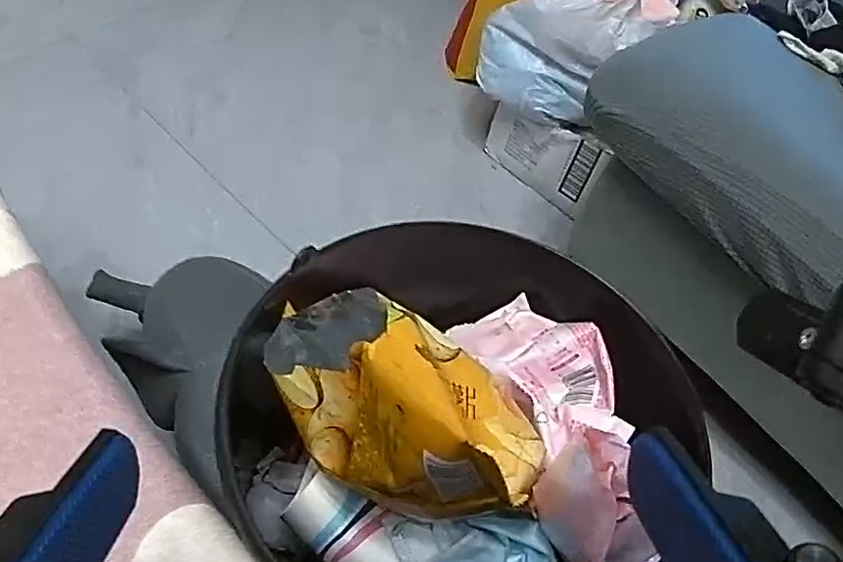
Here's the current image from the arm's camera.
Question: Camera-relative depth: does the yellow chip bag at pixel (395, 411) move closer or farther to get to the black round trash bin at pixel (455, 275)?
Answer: farther

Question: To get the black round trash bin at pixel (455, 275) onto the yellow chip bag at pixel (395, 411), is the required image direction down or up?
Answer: down

